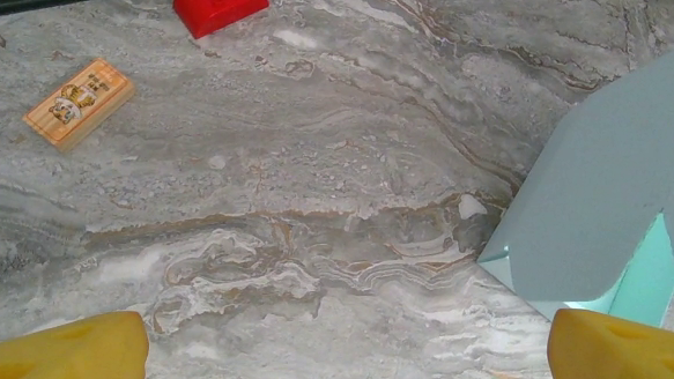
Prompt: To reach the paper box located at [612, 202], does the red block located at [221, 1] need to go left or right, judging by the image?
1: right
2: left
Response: 1

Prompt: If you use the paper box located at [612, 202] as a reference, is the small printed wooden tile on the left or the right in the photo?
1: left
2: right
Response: 1

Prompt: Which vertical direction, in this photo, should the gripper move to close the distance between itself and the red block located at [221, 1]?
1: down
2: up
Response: 2

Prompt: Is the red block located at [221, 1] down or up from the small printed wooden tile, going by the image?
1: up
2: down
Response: 1

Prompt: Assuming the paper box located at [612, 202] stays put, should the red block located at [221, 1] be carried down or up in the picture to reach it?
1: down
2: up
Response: 1

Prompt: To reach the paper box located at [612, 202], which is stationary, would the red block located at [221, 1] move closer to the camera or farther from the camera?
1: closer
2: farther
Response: 1

